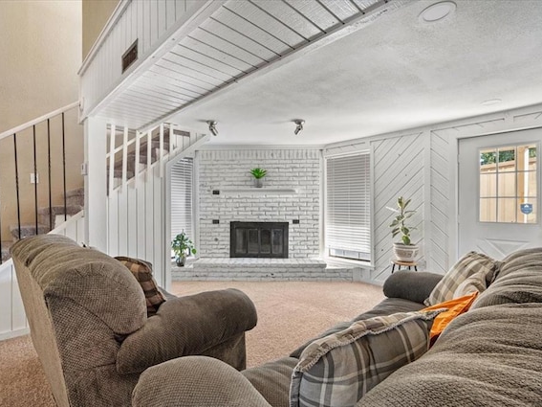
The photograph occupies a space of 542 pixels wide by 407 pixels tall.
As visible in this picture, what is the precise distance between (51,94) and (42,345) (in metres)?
3.54

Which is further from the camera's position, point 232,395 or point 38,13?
point 38,13

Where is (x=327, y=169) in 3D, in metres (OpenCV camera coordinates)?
(0.98, -0.59, 5.45)

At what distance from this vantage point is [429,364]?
56 centimetres

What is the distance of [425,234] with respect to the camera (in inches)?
168

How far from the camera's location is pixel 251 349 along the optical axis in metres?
2.57

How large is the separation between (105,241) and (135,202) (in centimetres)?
53

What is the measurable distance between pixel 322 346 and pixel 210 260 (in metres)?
4.63

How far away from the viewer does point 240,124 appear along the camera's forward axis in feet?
13.0

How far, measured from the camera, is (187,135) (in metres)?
4.01

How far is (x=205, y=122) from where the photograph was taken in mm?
3789

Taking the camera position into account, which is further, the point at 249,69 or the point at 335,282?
the point at 335,282

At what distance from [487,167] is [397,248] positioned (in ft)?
4.62

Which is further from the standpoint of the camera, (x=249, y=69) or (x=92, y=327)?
(x=249, y=69)

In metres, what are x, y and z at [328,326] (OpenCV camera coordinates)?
(0.57, 1.22, 3.12)

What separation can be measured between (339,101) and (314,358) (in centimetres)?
276

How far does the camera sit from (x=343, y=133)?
4.56 metres

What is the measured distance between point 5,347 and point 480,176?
5.17 m

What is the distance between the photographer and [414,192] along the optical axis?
4402mm

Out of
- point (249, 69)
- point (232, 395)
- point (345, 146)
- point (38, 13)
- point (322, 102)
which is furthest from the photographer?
point (345, 146)

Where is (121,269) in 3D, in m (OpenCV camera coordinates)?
(-0.62, 0.27, 1.26)

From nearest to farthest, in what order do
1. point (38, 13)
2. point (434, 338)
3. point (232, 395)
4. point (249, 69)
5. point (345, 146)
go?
point (232, 395), point (434, 338), point (249, 69), point (38, 13), point (345, 146)

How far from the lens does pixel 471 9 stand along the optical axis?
1.61 m
